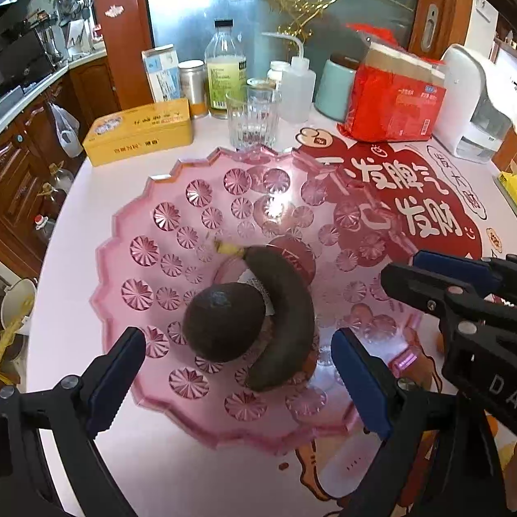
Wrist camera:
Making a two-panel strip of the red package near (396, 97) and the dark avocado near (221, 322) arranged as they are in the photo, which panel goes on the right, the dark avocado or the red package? The red package.
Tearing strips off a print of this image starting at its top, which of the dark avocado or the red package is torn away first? The red package.
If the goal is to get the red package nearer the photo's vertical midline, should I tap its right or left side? Right.
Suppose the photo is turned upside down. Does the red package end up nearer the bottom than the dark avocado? Yes.
